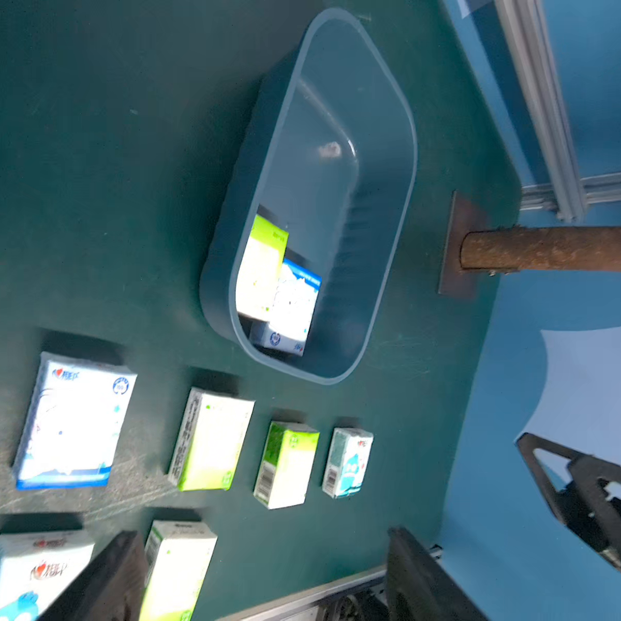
- fingertip distance (the box seen at [218, 415]): 7.3 in
